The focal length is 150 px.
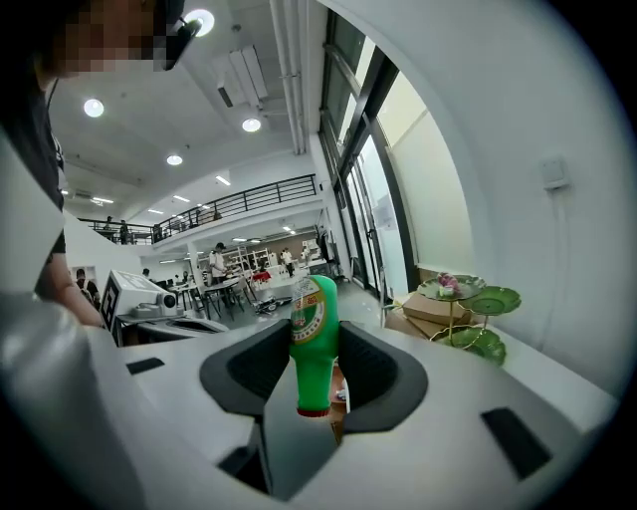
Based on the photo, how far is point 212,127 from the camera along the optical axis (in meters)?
3.436

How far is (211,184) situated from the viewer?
469.4 centimetres

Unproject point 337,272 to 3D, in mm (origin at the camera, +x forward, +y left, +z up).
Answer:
(4181, -635, -634)

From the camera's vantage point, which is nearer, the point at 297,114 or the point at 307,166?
the point at 297,114

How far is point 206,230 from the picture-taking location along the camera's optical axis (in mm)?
4602

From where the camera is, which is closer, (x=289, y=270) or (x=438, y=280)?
(x=438, y=280)

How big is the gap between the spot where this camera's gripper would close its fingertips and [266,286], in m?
4.850

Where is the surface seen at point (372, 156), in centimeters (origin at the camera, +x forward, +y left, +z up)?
(170.4, -74.5, 120.8)

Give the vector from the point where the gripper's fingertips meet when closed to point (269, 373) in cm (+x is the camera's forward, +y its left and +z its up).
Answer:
(-3.5, 2.0, -1.9)

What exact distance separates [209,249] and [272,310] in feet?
12.248

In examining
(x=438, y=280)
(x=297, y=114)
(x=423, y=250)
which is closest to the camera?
(x=438, y=280)

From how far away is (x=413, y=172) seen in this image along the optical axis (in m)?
1.134

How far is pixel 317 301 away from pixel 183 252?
21.662ft

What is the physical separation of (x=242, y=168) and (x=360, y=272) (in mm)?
5362

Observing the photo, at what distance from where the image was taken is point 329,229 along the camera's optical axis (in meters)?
4.218

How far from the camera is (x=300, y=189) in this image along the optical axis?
203.37 inches

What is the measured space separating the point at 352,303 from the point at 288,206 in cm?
374.7

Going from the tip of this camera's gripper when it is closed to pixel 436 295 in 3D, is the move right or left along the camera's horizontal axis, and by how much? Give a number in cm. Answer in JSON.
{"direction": "right", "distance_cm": 31.1}

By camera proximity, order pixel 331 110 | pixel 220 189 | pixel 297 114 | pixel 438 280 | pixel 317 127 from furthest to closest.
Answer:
pixel 220 189, pixel 317 127, pixel 297 114, pixel 331 110, pixel 438 280

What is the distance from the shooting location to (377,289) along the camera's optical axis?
2.492 m

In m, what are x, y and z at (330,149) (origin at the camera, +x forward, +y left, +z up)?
(3.515, -0.409, 2.623)

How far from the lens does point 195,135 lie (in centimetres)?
350.0

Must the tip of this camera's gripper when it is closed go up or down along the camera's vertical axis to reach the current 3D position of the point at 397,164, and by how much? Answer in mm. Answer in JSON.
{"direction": "up", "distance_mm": 931}

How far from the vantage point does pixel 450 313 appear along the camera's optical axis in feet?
1.548

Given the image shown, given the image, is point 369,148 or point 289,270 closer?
point 369,148

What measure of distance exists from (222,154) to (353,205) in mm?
5077

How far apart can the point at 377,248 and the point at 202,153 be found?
6.511 metres
